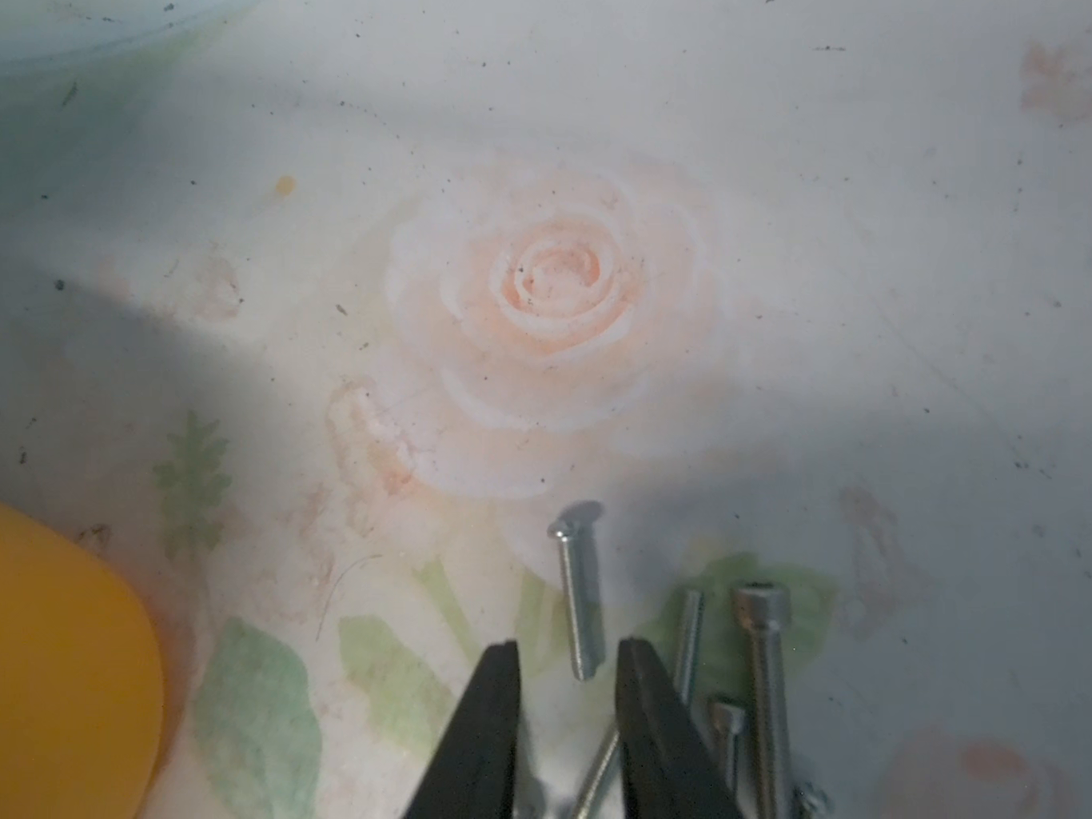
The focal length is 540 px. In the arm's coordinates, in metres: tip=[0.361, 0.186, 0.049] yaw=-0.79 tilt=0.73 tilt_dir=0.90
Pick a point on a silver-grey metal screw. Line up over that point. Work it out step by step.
Silver-grey metal screw: pixel (762, 601)
Where the gripper would land: (572, 623)
Offset right in the image ≈ 0.044 m
Offset up in the image ≈ 0.007 m
Image right, in the arm's axes = (cos(yaw), sin(yaw)) = (cos(-0.79), sin(-0.79)) = (0.704, -0.710)
Image up, in the arm's axes = (-sin(yaw), cos(yaw)) = (0.710, 0.704)
Move = offset right * image right + offset up * image up = 0.044 * (0.704, -0.710) + 0.007 * (0.710, 0.704) = (0.036, -0.026) m
New position = tip + move = (0.361, 0.186) + (0.036, -0.026) = (0.397, 0.160) m
Length of the move = sqrt(0.036^2 + (-0.026)^2) = 0.044 m
Lined up before the move (within 0.02 m)? 0.044 >= 0.02, so no
